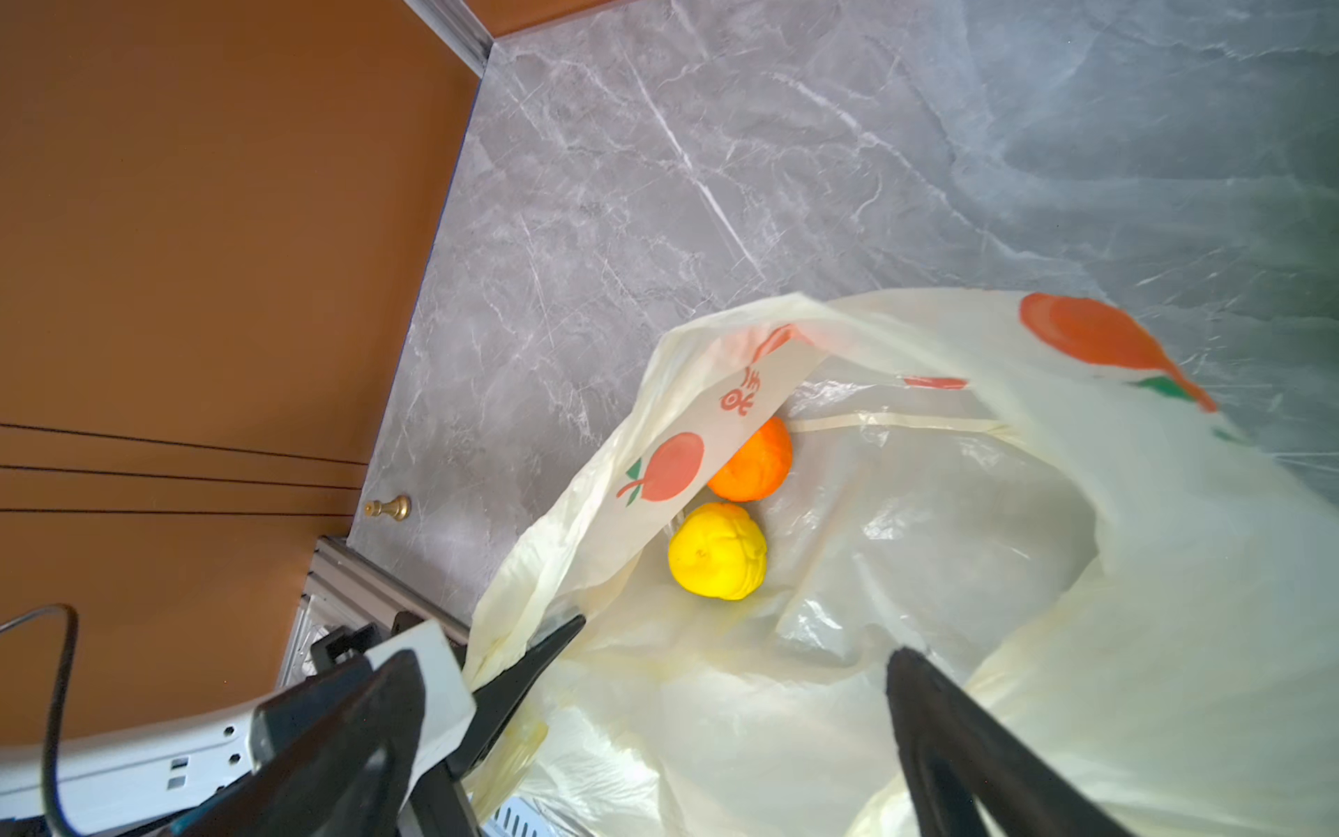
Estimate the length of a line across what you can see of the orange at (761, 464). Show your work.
Physical size ≈ 6.3 cm
Edge pixels: (728, 500), (789, 436)
Apparent size = √((789 − 728)² + (500 − 436)²) = 88 px
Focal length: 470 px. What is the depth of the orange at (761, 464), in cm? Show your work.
Depth = focal length × physical size / apparent size = 470 × 6.3 / 88 = 33.6 cm
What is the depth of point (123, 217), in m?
0.46
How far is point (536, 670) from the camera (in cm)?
21.6
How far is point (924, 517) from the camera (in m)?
0.32
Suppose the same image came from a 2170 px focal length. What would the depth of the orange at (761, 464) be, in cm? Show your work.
Depth = focal length × physical size / apparent size = 2170 × 6.3 / 88 = 155.4 cm
